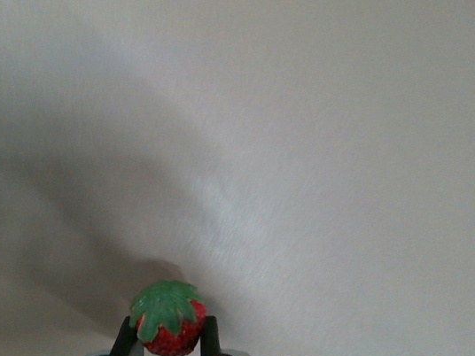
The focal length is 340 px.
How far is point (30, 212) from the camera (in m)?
0.15
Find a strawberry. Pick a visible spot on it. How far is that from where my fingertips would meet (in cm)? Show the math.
Where the fingertips would meet: pixel (171, 338), depth ≈ 16.4 cm
Strawberry: pixel (168, 310), depth ≈ 14.2 cm
Forward = object depth - fingertip depth = 14.2 - 16.4 = -2.2 cm
Right of the fingertips ≈ 0.1 cm
Down from the fingertips ≈ -2.0 cm
Straight-line distance = √(forward² + right² + down²) = √((-2.2)² + 0.1² + (-2.0)²) = 3.0 cm
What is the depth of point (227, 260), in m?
0.17
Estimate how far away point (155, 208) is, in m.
0.16
